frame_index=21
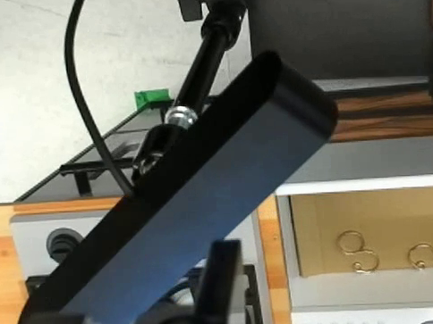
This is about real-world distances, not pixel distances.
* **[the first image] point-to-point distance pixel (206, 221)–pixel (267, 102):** 0.060 metres
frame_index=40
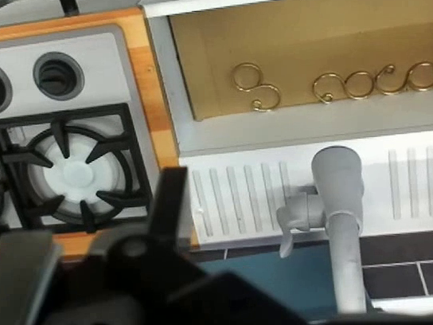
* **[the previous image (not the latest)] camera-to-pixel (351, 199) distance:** 0.831 metres
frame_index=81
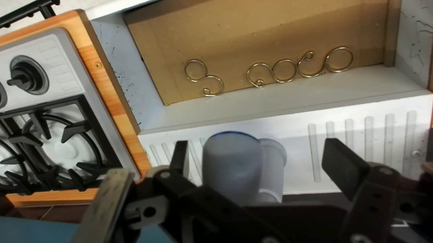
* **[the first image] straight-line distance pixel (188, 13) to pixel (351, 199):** 0.402 metres
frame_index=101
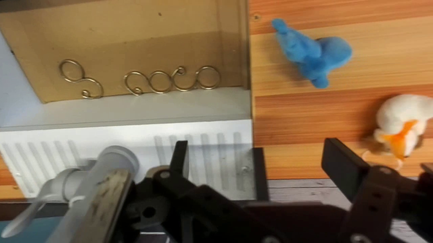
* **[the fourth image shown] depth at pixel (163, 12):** 0.334 metres
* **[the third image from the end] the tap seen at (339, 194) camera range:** 0.592 metres
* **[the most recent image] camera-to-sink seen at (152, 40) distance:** 0.356 metres
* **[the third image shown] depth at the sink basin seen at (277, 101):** 0.331 metres
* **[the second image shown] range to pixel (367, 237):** 0.646 metres
